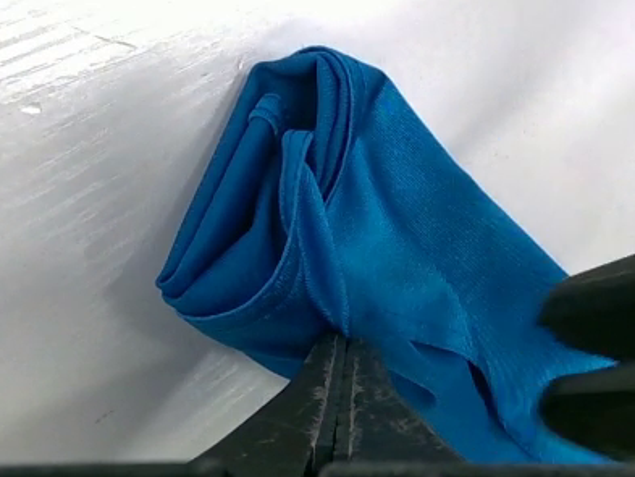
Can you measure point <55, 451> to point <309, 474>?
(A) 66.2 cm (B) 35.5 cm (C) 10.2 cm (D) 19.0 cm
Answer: (C) 10.2 cm
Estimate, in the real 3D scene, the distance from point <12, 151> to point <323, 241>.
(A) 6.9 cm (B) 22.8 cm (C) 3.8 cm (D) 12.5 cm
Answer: (A) 6.9 cm
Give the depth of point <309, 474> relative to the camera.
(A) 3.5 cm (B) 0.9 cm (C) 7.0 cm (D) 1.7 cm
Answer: (C) 7.0 cm
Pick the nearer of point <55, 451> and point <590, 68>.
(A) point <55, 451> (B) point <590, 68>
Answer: (A) point <55, 451>
